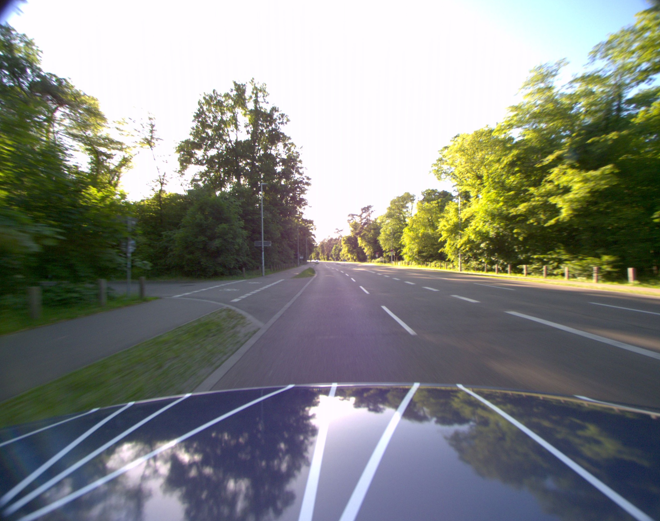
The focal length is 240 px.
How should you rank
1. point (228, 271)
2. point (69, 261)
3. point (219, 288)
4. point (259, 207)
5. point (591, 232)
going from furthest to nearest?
point (259, 207) > point (228, 271) > point (591, 232) > point (219, 288) > point (69, 261)

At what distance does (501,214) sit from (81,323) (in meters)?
24.3

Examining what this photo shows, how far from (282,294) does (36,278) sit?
8.09 metres

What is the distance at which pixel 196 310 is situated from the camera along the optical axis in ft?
26.2

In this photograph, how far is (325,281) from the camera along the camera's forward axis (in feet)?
59.5

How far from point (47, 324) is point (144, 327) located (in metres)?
2.29

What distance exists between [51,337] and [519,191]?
88.3 ft

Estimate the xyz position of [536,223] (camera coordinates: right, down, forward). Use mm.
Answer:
(14361, -2553, 16652)

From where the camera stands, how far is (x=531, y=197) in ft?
61.8

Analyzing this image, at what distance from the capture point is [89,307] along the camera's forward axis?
24.9ft

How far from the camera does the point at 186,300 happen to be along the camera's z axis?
31.9ft

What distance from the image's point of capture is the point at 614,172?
15.5 m

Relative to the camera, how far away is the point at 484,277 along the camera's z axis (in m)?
15.8

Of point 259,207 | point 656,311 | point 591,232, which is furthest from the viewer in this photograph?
point 259,207

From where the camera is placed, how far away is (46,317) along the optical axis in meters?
6.41

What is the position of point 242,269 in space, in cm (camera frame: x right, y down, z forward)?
(-848, 90, 2366)

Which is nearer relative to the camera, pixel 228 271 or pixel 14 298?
pixel 14 298

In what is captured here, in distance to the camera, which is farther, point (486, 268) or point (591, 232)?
point (486, 268)

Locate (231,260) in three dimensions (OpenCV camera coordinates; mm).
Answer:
(-7363, 30, 18238)

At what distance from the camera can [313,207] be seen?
139 feet

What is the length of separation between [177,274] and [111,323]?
45.4 feet

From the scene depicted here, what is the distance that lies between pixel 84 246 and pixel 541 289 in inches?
682

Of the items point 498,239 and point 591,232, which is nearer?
point 591,232
